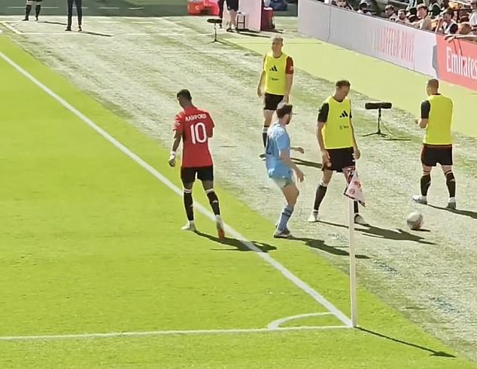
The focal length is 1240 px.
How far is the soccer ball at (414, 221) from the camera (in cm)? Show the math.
Edge pixels: (414, 211), (414, 230)
Physical span ≈ 28.0 cm
Apparent span = 230 − 211 = 19 px
Distance = focal length × physical span ÷ apparent span = 1240 × 28.0 ÷ 19 = 1827.4 cm
